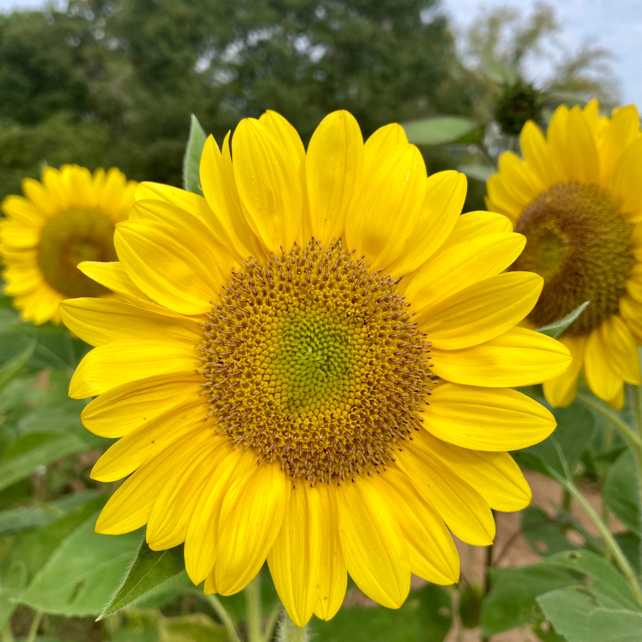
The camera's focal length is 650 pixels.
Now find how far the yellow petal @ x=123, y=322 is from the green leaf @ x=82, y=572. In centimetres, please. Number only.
10.8

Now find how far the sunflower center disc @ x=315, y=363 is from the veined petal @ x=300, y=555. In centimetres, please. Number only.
6.4

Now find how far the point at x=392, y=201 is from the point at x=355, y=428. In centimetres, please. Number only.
7.9

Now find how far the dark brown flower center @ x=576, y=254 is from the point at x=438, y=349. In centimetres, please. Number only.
9.4

